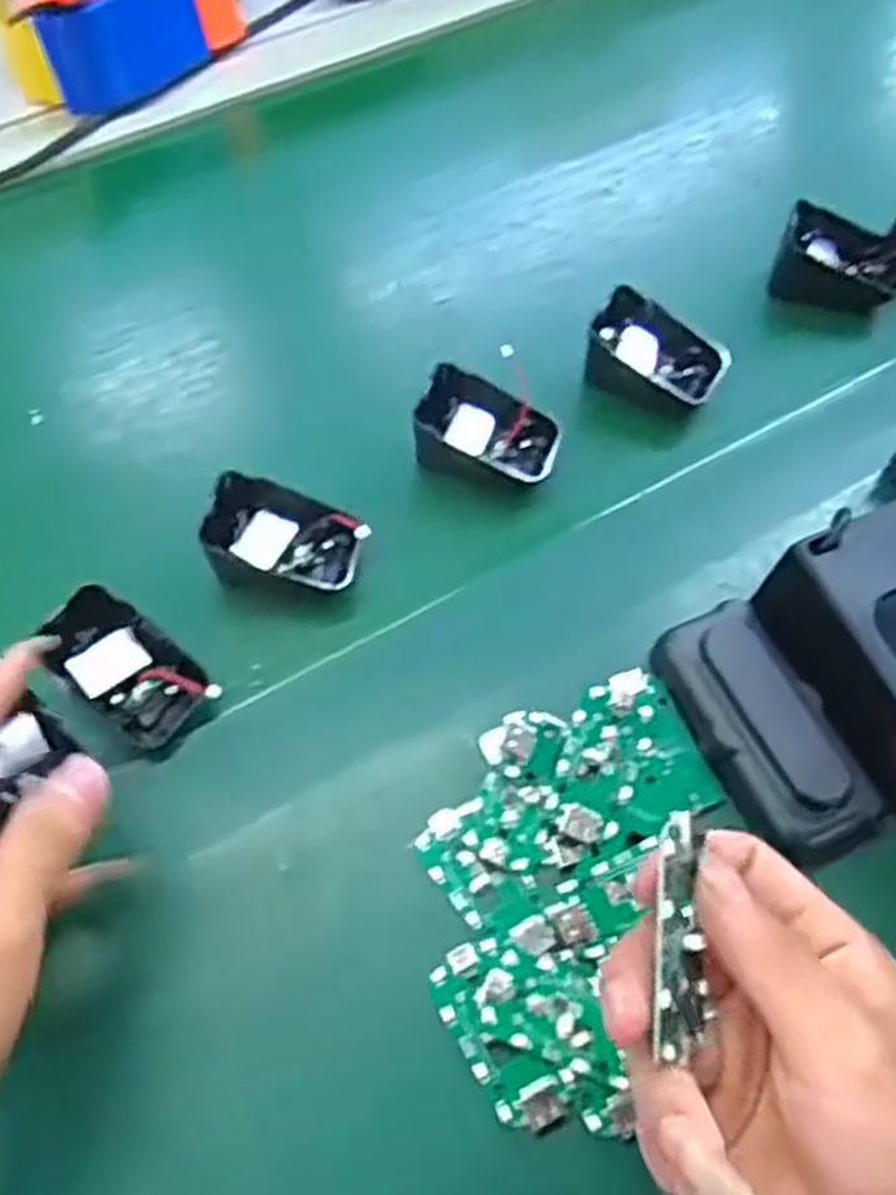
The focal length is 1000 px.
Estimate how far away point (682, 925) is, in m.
0.270
